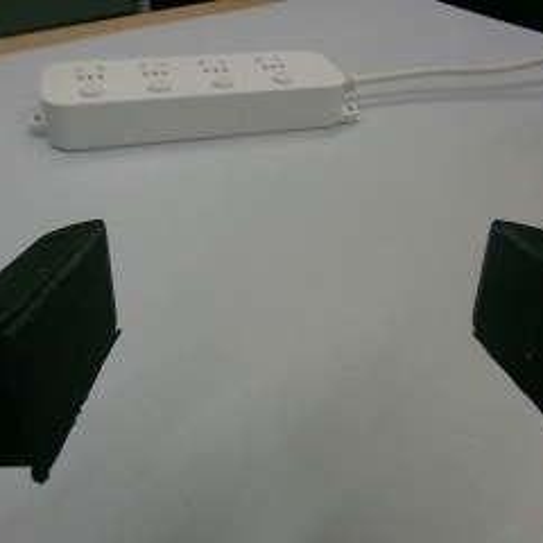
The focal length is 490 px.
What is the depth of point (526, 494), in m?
0.17
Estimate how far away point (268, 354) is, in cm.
20.6
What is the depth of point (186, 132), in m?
0.33
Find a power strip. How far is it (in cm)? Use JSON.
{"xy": [141, 100], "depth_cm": 30.6}
